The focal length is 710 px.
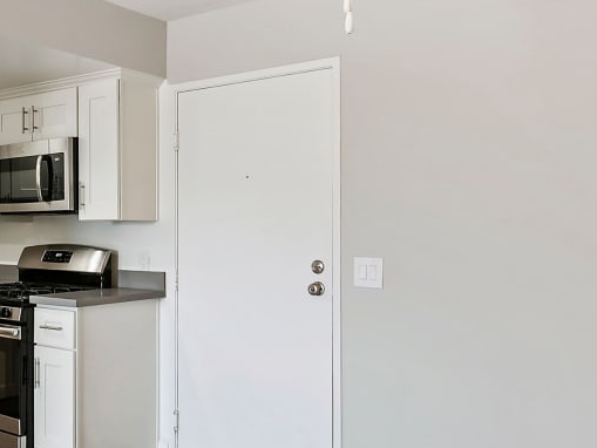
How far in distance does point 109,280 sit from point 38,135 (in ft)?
3.17

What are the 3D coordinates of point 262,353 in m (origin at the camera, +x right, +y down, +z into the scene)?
(-0.20, 0.65, 3.59)

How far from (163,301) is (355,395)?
1.21 metres

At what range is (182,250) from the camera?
3842mm

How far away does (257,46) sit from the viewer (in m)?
3.62

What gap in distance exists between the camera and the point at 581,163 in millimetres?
2885

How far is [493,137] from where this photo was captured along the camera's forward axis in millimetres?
3038

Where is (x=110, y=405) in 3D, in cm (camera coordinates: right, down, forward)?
(-97, 94, 357)

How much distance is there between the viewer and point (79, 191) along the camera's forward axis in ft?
12.4

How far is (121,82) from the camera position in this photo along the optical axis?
12.0ft

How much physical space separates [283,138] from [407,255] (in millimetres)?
836

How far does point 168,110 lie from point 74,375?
1.53m

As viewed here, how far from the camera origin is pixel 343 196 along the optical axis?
3348 millimetres

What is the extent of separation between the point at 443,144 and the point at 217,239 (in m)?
1.24

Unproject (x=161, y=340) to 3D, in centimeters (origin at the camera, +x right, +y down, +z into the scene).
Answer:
(-78, 66, 392)

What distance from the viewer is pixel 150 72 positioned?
379cm

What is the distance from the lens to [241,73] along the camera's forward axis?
3.65 metres

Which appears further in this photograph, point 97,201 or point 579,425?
point 97,201

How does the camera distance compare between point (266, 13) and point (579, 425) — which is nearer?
point (579, 425)

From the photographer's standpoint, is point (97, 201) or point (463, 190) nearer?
point (463, 190)

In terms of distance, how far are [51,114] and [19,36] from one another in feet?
3.19
